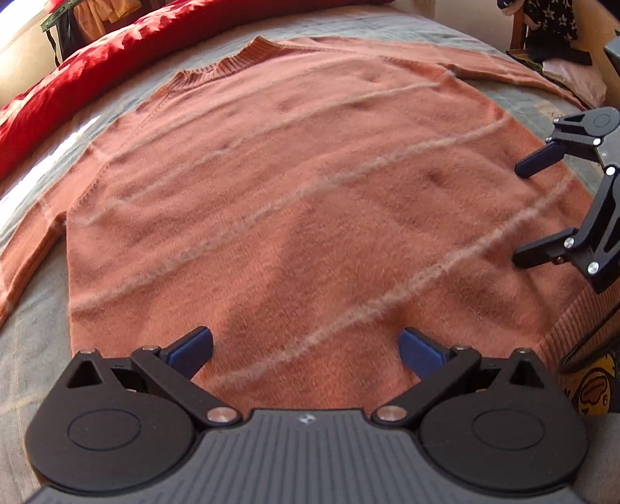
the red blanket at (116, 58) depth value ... 0.394 m
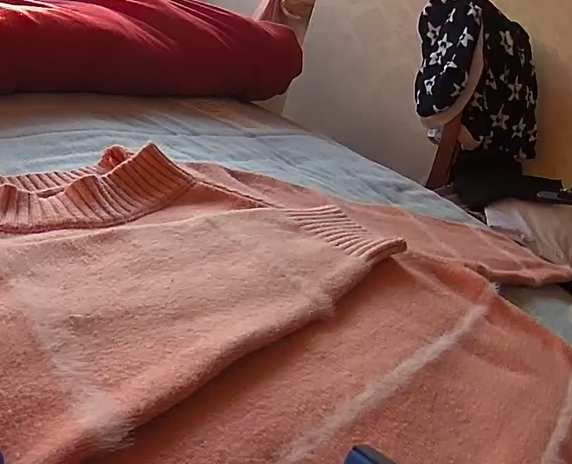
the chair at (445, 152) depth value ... 1.283 m
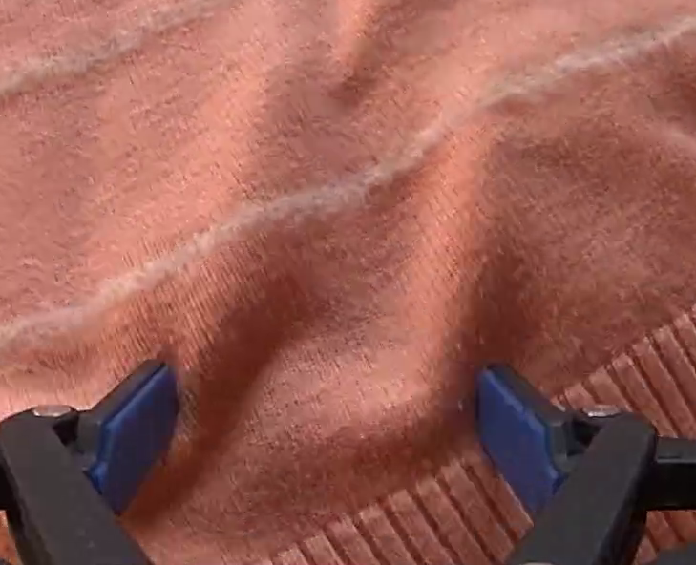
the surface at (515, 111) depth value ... 0.191 m
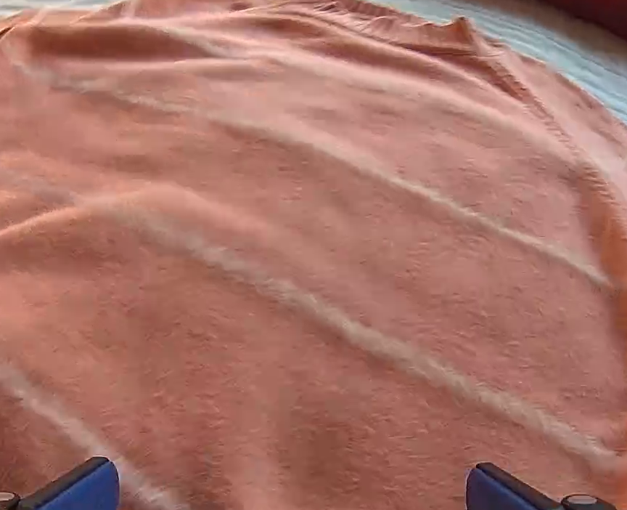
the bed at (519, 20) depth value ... 0.524 m
